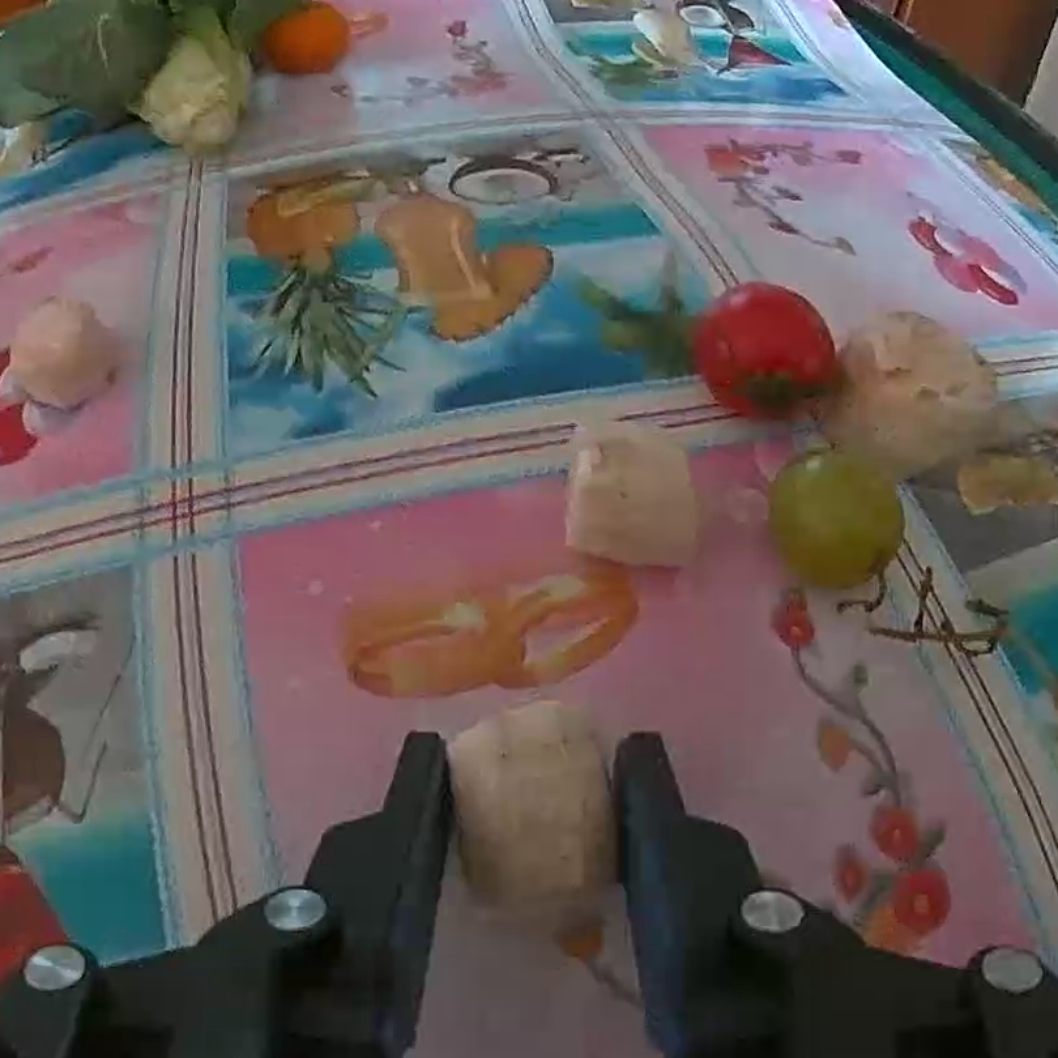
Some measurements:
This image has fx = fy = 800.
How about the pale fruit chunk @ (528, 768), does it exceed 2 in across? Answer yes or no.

No.

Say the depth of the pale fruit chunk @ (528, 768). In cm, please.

Somewhere near 10.6 cm.

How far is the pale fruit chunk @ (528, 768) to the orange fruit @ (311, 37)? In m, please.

Around 0.290 m, point to point.

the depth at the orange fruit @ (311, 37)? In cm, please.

The orange fruit @ (311, 37) sits about 25.9 cm away.

